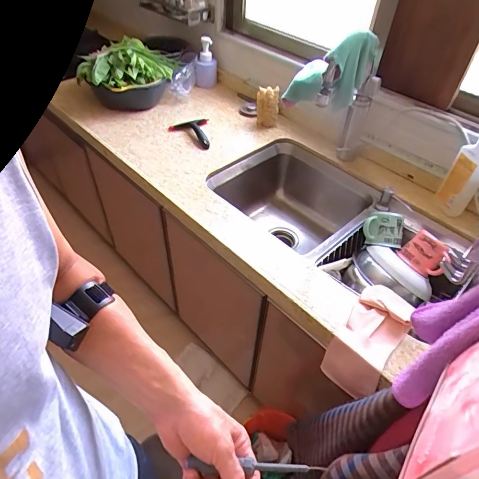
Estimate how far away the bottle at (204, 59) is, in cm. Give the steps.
Edges: (206, 35), (206, 88)
Actual span ≈ 20.7 cm
Span in pixels = 88 − 35 = 53 px
Focal length ≈ 360 px
Distance = focal length × actual span / span in pixels = 360 × 20.7 / 53 = 140.6 cm
